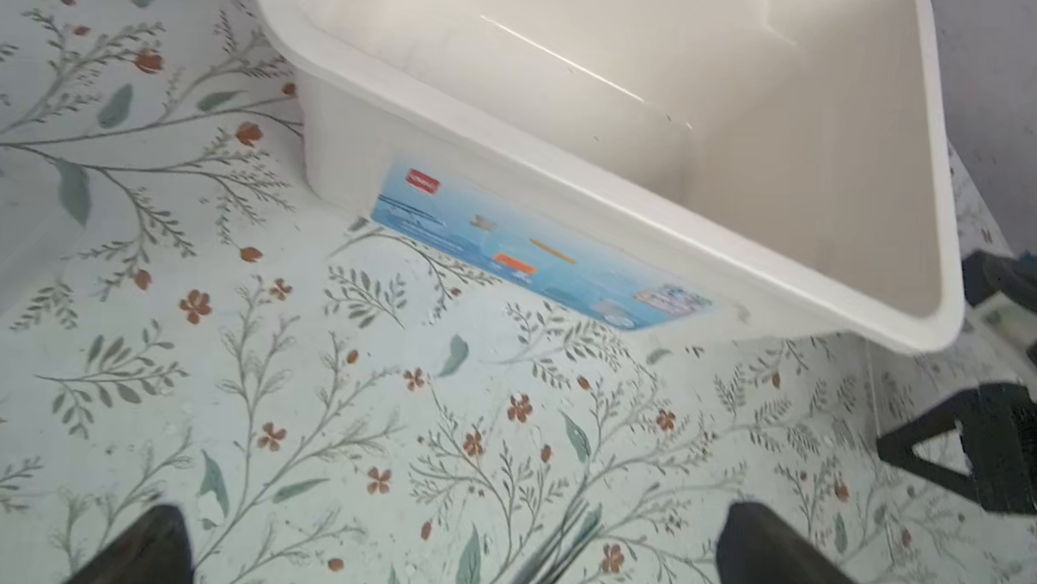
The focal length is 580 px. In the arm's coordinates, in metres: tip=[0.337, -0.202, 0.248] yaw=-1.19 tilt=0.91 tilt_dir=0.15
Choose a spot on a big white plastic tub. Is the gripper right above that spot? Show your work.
Big white plastic tub: at (613, 59)
Where the gripper would land: (329, 499)
Error right in the picture ≈ 0.195 m
Error up in the picture ≈ 0.296 m
Picture right, in the arm's axes = (cos(yaw), sin(yaw)) = (cos(-1.19), sin(-1.19)) = (0.372, -0.928)
Picture up, in the arm's axes = (-sin(yaw), cos(yaw)) = (0.928, 0.372)
Move = error right × picture right + error up × picture up = 0.195 × (0.372, -0.928) + 0.296 × (0.928, 0.372) = (0.347, -0.071) m
Target = tip + move = (0.337, -0.202) + (0.347, -0.071) = (0.684, -0.273) m
Length of the move = √(0.347² + (-0.071)²) = 0.354 m
Lined up (within 0.02 m)? 0.354 ≥ 0.02, so no
